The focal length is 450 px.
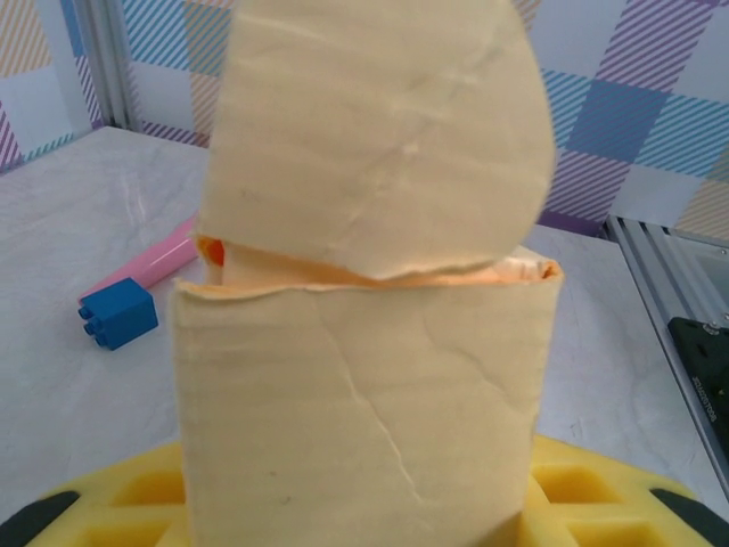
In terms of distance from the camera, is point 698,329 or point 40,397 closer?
point 40,397

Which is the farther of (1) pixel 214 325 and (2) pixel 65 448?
(2) pixel 65 448

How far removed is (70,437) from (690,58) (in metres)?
0.68

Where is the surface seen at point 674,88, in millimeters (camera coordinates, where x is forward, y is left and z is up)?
(513, -367, 216)

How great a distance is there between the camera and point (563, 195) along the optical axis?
0.61m

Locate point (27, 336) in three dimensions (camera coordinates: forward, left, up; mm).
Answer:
(327, 244, -46)

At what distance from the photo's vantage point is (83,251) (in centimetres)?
41.1

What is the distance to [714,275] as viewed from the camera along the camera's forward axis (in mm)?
518

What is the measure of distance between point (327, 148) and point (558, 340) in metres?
0.40

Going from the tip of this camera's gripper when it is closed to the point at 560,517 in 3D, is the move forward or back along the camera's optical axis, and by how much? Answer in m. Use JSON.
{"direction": "back", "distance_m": 0.037}

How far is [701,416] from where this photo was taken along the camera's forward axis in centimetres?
35.0

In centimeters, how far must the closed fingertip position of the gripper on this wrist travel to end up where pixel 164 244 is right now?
34.3

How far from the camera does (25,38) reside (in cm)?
52.6

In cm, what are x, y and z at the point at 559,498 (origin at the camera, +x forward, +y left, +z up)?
(6.8, -3.1, -3.4)

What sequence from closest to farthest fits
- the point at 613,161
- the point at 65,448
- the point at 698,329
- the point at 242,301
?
the point at 242,301
the point at 65,448
the point at 698,329
the point at 613,161

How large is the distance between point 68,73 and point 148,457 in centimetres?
70.0

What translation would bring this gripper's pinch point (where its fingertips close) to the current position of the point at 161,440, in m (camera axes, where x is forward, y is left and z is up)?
(0.186, 0.124, -0.069)

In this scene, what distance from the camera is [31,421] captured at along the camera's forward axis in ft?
0.91

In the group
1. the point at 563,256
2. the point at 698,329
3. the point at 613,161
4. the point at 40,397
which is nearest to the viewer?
the point at 40,397

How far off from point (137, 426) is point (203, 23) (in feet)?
1.77

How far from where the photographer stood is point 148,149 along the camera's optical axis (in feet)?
1.93

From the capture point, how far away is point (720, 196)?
56.7 cm

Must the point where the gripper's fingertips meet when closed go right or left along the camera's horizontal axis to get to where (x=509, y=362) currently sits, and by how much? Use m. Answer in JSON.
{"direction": "right", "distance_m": 0.017}

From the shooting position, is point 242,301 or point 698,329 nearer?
point 242,301

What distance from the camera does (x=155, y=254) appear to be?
37.8cm

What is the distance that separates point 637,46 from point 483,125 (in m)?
0.59

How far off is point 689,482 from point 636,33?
45.9 centimetres
